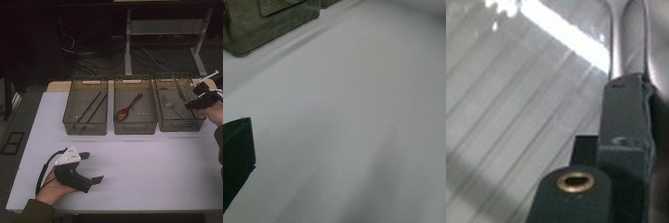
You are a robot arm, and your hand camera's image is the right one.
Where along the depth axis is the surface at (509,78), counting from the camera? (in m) 0.175 meters
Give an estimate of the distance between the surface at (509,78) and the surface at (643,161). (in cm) 10.7 centimeters
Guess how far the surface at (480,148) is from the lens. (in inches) 6.7 inches
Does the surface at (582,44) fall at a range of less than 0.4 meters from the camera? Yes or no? Yes
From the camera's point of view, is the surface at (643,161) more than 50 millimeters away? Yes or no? Yes
